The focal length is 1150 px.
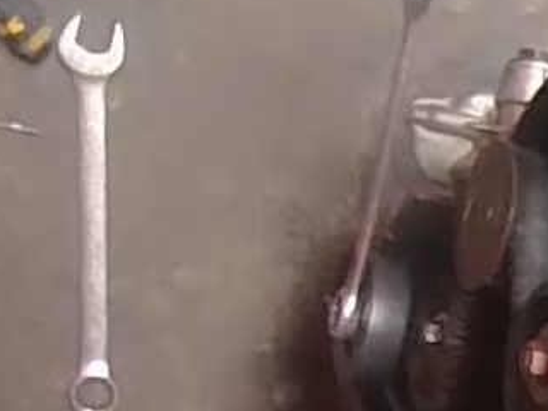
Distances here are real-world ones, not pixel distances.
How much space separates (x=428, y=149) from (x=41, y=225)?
31.7cm

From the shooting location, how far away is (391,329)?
0.60 metres

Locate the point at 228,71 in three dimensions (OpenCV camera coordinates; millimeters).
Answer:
(-32, -94, 801)

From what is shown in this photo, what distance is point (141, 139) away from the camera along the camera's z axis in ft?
2.64

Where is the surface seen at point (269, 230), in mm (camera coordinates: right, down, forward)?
(-3, 18, 822)

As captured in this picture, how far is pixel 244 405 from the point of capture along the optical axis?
0.85m

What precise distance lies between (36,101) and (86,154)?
0.05 meters

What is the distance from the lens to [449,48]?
821mm

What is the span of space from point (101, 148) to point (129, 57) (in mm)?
68

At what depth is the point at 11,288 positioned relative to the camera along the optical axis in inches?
32.33

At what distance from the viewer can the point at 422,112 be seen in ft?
2.00

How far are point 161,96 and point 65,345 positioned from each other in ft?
0.64

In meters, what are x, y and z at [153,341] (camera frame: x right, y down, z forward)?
(-0.088, 0.099, 0.834)

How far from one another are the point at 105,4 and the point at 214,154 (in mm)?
130

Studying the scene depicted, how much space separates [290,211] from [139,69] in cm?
14.7

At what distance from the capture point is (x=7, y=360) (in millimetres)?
832

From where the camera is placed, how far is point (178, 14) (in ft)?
2.59

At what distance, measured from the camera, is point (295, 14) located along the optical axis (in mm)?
800
